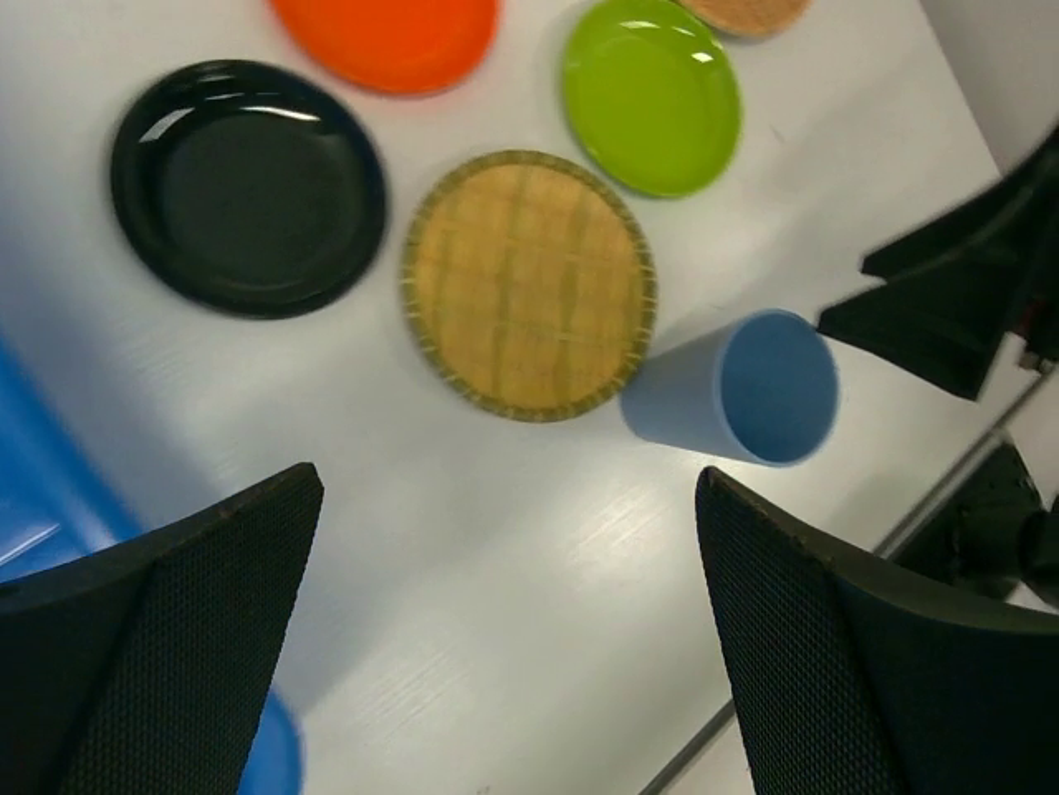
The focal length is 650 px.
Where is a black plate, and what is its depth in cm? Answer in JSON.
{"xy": [250, 186], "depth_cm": 37.2}
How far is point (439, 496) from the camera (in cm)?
41.0
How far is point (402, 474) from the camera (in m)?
0.40
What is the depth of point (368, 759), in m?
0.39
